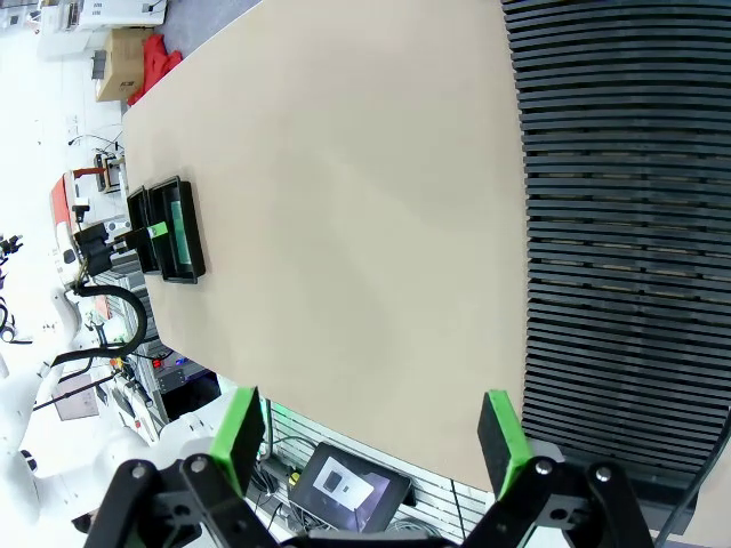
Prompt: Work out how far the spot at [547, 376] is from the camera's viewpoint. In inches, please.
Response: 12.0 inches

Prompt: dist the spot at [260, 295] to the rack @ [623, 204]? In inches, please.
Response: 19.1 inches

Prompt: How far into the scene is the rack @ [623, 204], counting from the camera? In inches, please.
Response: 9.2 inches

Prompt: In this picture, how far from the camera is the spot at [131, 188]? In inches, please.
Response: 33.8 inches

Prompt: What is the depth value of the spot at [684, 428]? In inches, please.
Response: 9.0 inches

